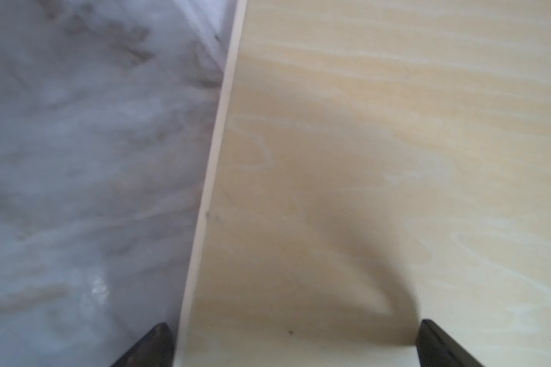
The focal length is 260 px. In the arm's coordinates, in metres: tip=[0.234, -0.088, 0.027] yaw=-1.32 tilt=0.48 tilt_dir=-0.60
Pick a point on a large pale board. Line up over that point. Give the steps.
Large pale board: at (441, 166)
Spot straight below the gripper: (298, 335)
Error right in the image ≈ 0.053 m
Error up in the image ≈ 0.058 m
Image right, in the arm's axes = (cos(yaw), sin(yaw)) = (cos(-1.32), sin(-1.32)) = (0.248, -0.969)
Image up, in the arm's axes = (-sin(yaw), cos(yaw)) = (0.969, 0.248)
Move = error right * image right + error up * image up = 0.053 * (0.248, -0.969) + 0.058 * (0.969, 0.248) = (0.069, -0.037) m
New position = tip + move = (0.234, -0.088) + (0.069, -0.037) = (0.303, -0.125) m
Distance to move = sqrt(0.069^2 + (-0.037)^2) = 0.078 m
Lined up already (within 0.02 m)? 0.078 >= 0.02, so no
